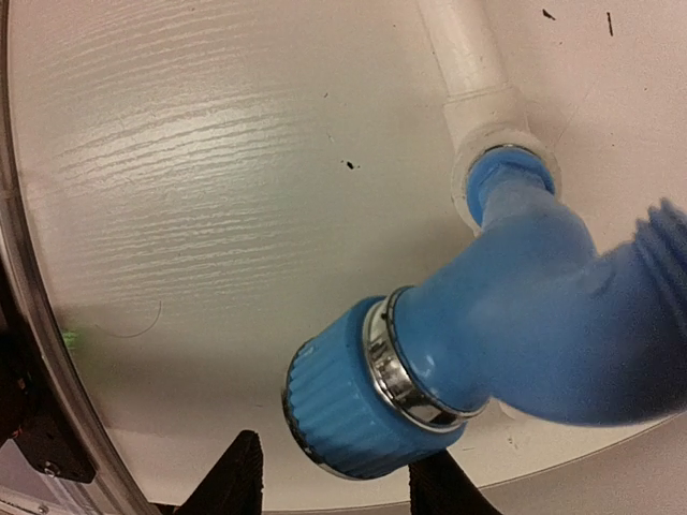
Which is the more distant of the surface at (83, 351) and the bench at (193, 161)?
the surface at (83, 351)
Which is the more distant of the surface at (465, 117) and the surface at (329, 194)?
the surface at (329, 194)
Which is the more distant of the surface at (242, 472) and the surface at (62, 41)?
the surface at (62, 41)
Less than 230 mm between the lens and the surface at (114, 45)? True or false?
true
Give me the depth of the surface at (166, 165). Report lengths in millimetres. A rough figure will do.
155 mm
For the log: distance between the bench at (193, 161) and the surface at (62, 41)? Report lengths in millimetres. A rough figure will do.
104 mm
